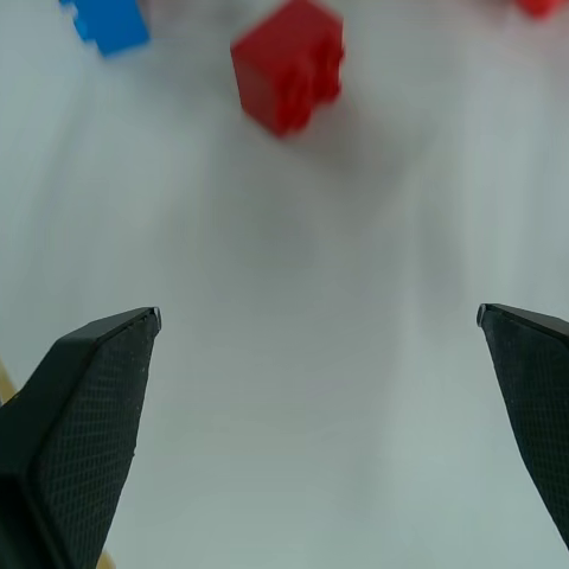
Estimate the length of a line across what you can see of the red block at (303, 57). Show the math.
Real size ~ 4.4 cm
Edges: (242, 105), (342, 29)
Size in the image = sqrt((342 - 242)**2 + (105 - 29)**2) = 126 px
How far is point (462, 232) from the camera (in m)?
0.165
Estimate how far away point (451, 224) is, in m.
0.167
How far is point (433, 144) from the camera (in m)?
0.176
